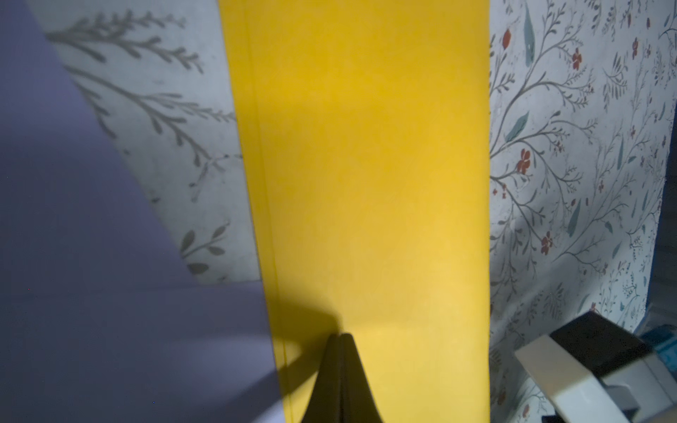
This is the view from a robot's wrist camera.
The yellow sheet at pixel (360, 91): still ahead of the fingertips after they advance 1 cm in the direction they face? Answer yes or no.
Yes
Please tell me if, in the camera image, the end effector must shift up or down to be aimed at the yellow sheet.
Up
Which side of the fingers is the yellow sheet on, and how far over?
Right by 0.8 cm
